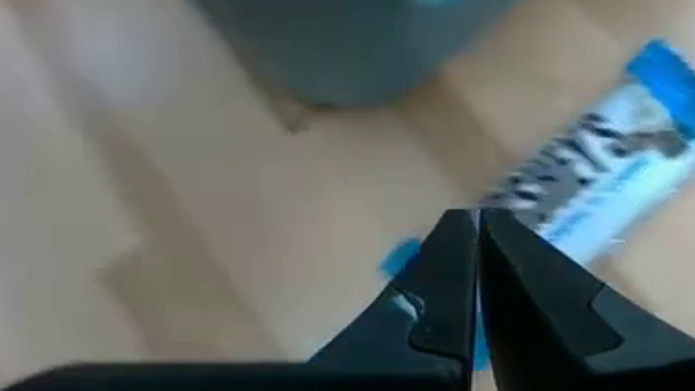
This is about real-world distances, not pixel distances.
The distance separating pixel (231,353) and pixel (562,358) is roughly 100 mm.
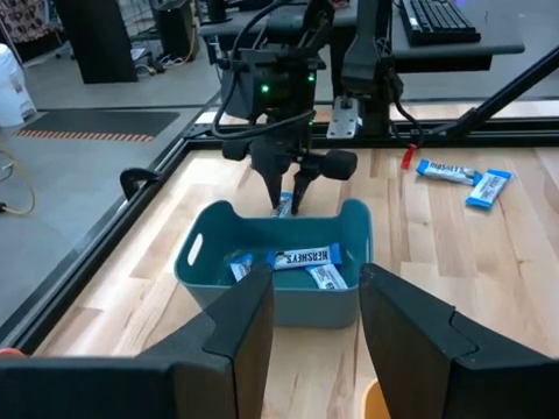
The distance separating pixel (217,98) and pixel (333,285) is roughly 3127 mm.
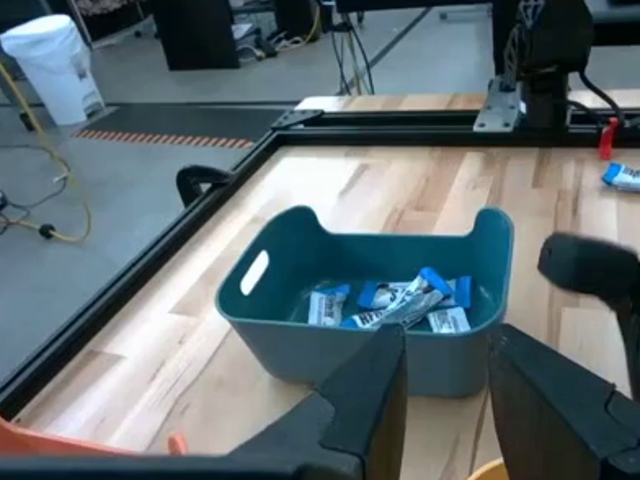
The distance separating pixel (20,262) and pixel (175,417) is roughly 2394 mm.
